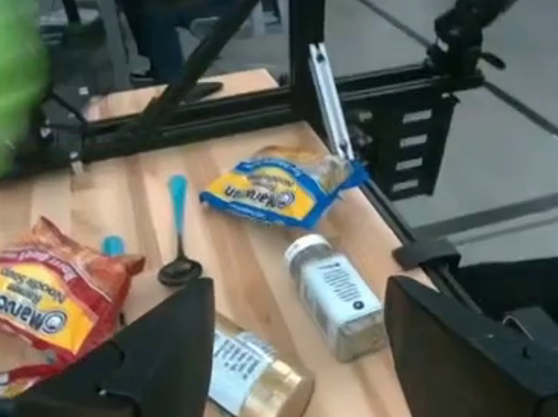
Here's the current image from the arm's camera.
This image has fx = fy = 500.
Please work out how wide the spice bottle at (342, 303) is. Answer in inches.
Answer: 2 inches
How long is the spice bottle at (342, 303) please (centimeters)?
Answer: 11 centimeters
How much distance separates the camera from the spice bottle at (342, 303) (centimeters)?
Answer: 39 centimeters
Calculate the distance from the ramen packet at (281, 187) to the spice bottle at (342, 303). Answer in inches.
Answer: 6 inches
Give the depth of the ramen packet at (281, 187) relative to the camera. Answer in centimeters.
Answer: 50 centimeters
